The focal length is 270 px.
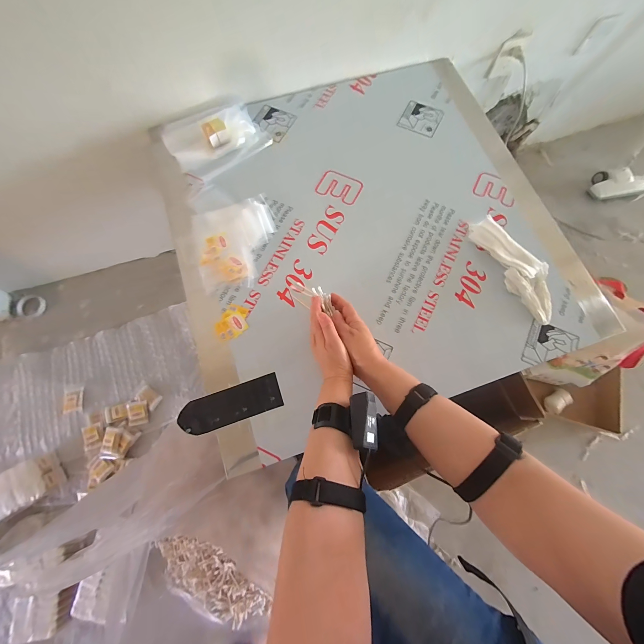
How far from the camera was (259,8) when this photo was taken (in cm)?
64.8

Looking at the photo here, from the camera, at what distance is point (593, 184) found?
1.106 m

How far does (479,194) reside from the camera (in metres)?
0.601

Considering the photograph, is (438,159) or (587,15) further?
(587,15)

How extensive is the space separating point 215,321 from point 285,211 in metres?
0.273

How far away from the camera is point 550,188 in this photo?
1087mm

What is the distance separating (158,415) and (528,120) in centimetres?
167.6

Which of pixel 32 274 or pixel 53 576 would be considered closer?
pixel 53 576

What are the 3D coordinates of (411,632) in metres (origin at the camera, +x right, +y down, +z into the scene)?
(0.109, 0.377, 0.330)

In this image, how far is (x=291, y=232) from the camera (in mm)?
569

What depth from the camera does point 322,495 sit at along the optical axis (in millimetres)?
298

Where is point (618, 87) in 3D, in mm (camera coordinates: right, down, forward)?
(1134, -895, 1038)

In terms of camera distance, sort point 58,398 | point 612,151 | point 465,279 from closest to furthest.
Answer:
point 465,279
point 58,398
point 612,151

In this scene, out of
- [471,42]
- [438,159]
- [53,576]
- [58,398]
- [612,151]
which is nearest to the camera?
[53,576]

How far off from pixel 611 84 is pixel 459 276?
4.172ft

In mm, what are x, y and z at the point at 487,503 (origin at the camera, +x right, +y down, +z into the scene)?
(193, 213, 318)

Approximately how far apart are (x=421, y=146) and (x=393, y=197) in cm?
16.4

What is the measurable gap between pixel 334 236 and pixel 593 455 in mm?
1071

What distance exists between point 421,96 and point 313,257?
0.512 meters

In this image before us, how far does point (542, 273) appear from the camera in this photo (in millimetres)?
536

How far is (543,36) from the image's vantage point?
73.5 centimetres

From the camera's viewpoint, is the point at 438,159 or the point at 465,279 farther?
the point at 438,159

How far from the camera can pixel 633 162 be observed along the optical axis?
1.025 m
